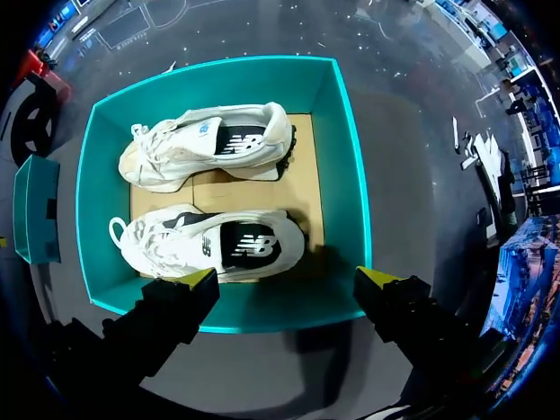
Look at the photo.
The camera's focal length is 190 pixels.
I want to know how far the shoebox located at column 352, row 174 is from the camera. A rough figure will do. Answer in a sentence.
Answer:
The camera is separated from the shoebox located at column 352, row 174 by 18 cm.
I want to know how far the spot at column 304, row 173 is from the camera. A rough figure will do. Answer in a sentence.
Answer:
The camera is separated from the spot at column 304, row 173 by 30 cm.
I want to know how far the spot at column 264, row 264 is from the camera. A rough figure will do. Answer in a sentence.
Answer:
The camera is separated from the spot at column 264, row 264 by 24 cm.
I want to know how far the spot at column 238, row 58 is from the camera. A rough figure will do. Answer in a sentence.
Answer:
The camera is separated from the spot at column 238, row 58 by 17 cm.
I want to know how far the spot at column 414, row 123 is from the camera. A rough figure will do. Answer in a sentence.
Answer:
The camera is separated from the spot at column 414, row 123 by 34 cm.
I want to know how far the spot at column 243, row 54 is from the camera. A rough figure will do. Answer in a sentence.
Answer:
The camera is separated from the spot at column 243, row 54 by 32 cm.
